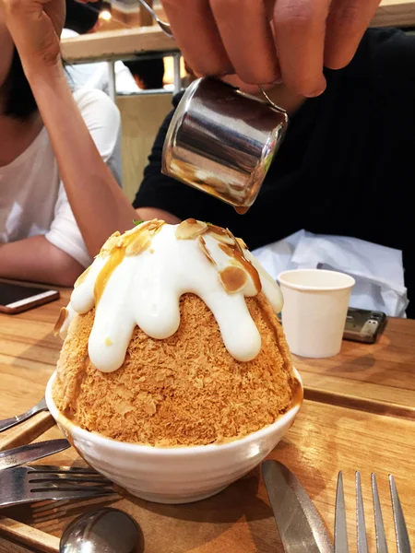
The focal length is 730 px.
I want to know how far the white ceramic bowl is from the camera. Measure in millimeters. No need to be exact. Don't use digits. three hundred eighty millimetres
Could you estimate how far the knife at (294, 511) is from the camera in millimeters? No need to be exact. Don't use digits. three hundred ninety-three millimetres
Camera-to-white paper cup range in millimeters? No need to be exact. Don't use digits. five hundred seventy-five millimetres
